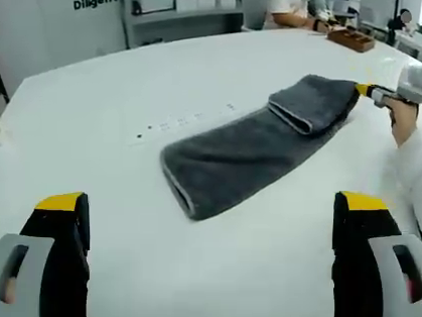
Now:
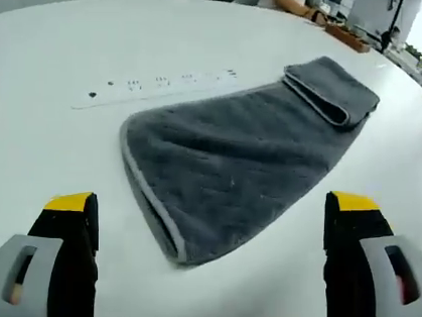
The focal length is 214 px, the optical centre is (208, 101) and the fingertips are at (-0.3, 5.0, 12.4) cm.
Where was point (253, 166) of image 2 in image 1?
[239, 167]
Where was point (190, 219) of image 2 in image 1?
[199, 196]
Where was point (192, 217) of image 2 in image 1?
[200, 195]
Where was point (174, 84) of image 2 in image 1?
[190, 122]
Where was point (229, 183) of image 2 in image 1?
[222, 178]
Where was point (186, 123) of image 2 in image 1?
[197, 147]
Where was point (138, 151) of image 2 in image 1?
[171, 166]
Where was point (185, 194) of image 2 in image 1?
[197, 185]
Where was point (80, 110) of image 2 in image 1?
[132, 147]
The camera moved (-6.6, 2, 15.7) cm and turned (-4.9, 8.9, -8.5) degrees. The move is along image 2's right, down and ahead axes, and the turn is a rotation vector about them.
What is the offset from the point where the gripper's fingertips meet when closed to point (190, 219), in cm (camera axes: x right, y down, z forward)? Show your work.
In image 1: (199, 196)
Lens distortion: noticeable, but triangulation still works here
Without the rotation = (199, 196) rotated by (4.9, -8.9, 8.5) degrees = (154, 172)
Shift in y = 172 − 219 = -47 px
Pixels from centre = 172 − 101 = 71 px
Depth = (focal length × move down − pixels from centre × move ahead) / shift = (214 × 2 − 71 × 15.7) / (-47) = (428 − 1114.7) / (-47) = -686.7 / (-47) = 14.6 cm
Right of the camera ≈ -1.4 cm
Down from the camera ≈ 9.0 cm
From the fingertips = (right, down, depth) − fingertips = (-1.4, 9.0, 14.6) − (-0.3, 5.0, 12.4) = (-1.1, 4.0, 2.2) cm
Between the fingers? no
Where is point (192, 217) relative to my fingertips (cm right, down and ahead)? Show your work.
In image 1: (200, 195)
Lens distortion: noticeable, but triangulation still works here
Without the rotation = (200, 195) rotated by (4.9, -8.9, 8.5) degrees = (155, 171)
Shift in y = 171 − 217 = -46 px
Pixels from centre = 171 − 101 = 70 px
Depth = (focal length × move down − pixels from centre × move ahead) / shift = (214 × 2 − 70 × 15.7) / (-46) = (428 − 1099) / (-46) = -671 / (-46) = 14.6 cm
Right of the camera ≈ -1.2 cm
Down from the camera ≈ 8.8 cm
From the fingertips = (right, down, depth) − fingertips = (-1.2, 8.8, 14.6) − (-0.3, 5.0, 12.4) = (-0.9, 3.8, 2.2) cm
Between the fingers? no
